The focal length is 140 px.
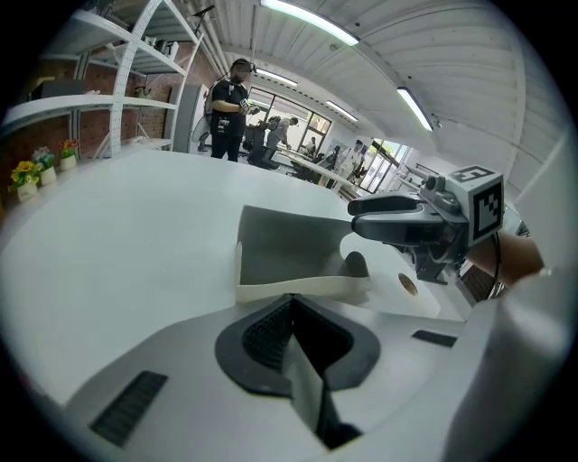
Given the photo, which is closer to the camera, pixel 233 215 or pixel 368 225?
pixel 368 225

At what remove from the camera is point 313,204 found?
1.241ft

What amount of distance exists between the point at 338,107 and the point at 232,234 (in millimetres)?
4884

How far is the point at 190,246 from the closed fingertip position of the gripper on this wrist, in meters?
0.130

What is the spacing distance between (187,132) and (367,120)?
4.782 meters

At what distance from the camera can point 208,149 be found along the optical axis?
376.7 cm

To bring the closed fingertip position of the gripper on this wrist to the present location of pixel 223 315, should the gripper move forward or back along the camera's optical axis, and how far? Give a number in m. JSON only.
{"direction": "back", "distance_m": 0.040}

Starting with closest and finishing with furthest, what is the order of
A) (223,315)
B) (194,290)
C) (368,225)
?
(223,315) < (194,290) < (368,225)

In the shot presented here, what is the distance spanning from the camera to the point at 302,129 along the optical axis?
14.648ft

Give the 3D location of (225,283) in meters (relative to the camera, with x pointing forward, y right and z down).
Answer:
(0.122, -0.063, 0.055)

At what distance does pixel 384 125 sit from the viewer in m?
3.200

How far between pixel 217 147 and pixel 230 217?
1733 mm

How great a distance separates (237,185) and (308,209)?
18.2 centimetres

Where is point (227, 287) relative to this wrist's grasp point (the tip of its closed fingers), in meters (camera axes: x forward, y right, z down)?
(0.010, -0.069, 0.004)

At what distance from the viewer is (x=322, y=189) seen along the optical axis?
0.559 metres

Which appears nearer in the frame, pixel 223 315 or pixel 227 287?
pixel 223 315

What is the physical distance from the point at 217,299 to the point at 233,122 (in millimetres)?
1792

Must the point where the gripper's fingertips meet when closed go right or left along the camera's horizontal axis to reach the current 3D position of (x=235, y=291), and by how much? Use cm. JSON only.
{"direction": "left", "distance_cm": 6.0}

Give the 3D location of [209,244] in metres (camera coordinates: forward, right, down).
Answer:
(0.150, -0.097, 0.020)

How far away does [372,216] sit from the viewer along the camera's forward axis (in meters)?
0.132

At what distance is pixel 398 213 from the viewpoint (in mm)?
122

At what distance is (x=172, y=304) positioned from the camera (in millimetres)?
86

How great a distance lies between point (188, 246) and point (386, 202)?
0.275 metres

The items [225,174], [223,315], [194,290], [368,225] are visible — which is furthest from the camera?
[225,174]

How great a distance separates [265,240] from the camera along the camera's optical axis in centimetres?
14.6

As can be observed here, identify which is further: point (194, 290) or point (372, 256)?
point (372, 256)

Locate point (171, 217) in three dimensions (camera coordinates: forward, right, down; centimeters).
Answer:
(15.6, -16.7, -1.6)
